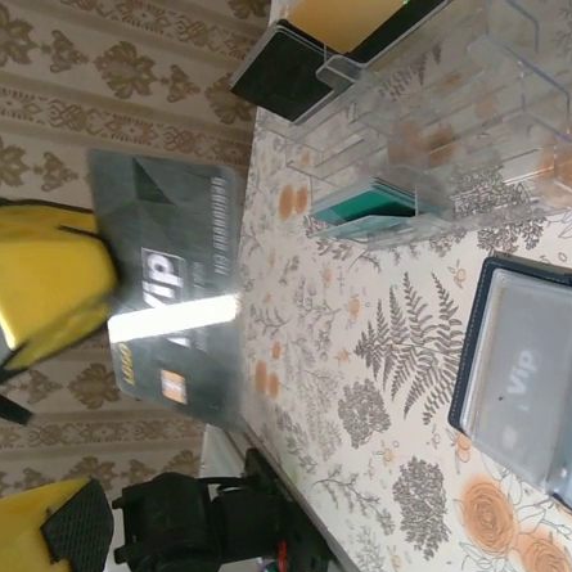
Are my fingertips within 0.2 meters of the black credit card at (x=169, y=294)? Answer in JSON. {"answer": true}
